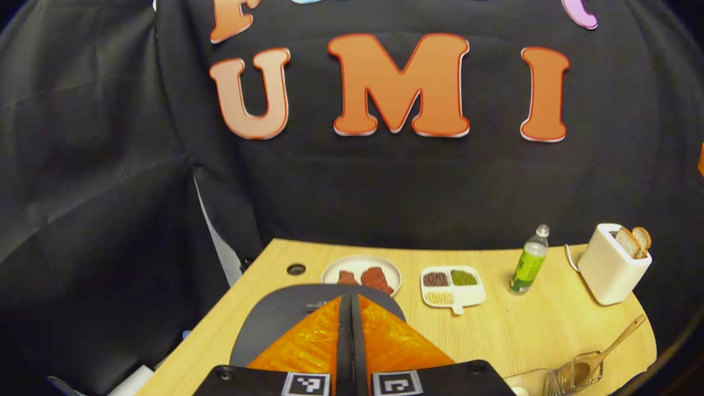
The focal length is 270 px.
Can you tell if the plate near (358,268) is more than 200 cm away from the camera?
No
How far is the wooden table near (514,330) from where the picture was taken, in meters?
Roughly 0.431 m.
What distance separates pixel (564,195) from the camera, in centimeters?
Somewhere near 59.4 cm.
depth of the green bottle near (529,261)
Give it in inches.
Close to 19.1 in.
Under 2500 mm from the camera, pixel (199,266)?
Yes
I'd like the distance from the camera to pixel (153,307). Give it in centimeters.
About 72.8 cm.
